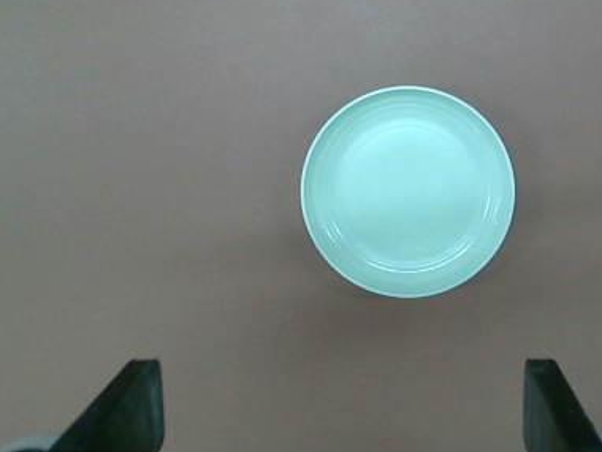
gripper approach offset of the green plate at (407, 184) (centimeters): 43
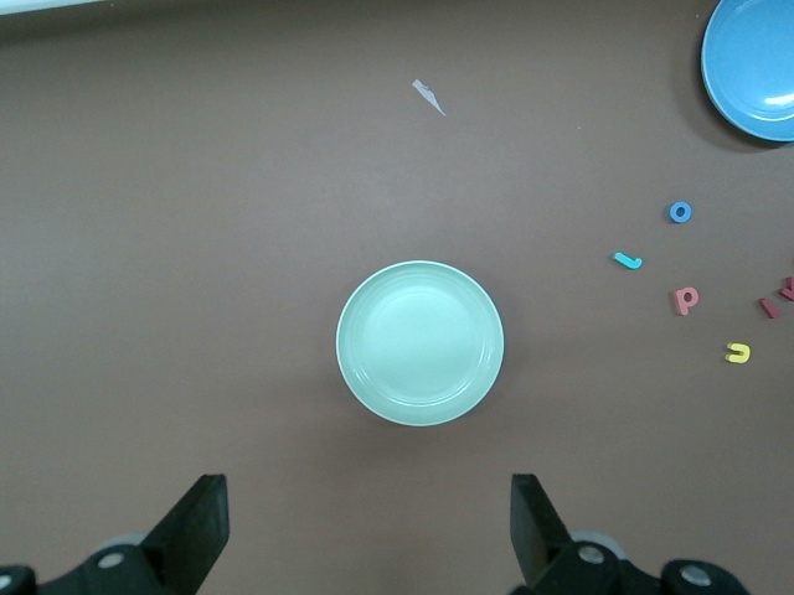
gripper approach offset of the green plate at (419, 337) (centimeters): 42
